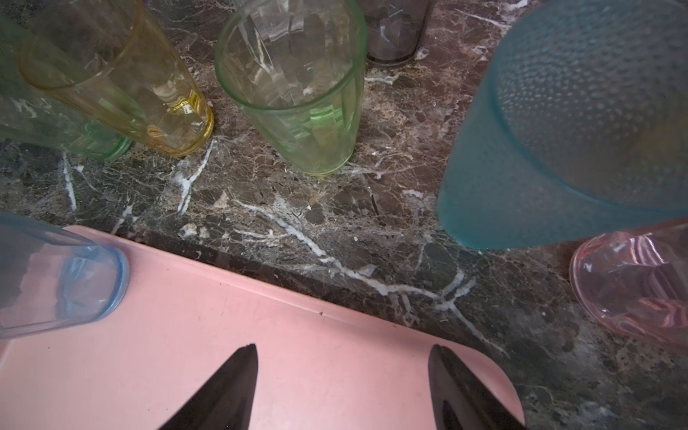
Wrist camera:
Test item: indicate whether the frosted blue tumbler located at (63, 275) is located left or right of the gripper.
Left

Would the gripper have to move left or right to meet the salmon-pink tray located at (108, 373)?
Left

Along the gripper's forward direction, how far do the fingertips have left to the salmon-pink tray located at (108, 373)? In m, please.
0.056 m

